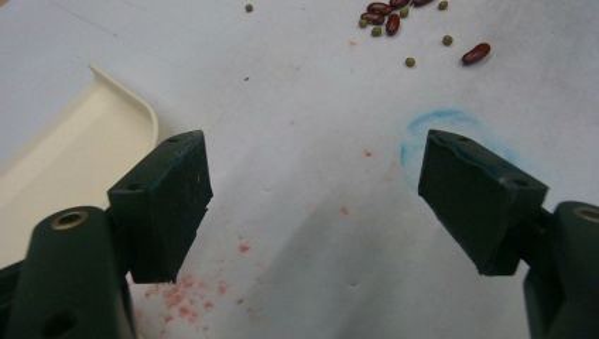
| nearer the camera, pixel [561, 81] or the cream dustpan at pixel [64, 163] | pixel [561, 81] |
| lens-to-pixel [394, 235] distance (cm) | 12.2 |
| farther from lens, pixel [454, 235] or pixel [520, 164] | pixel [520, 164] |
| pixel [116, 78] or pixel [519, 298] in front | pixel [519, 298] |
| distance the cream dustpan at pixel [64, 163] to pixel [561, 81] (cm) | 25.7 |
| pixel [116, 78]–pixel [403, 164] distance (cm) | 18.7 |
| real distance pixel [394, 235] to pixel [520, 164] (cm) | 6.0 |
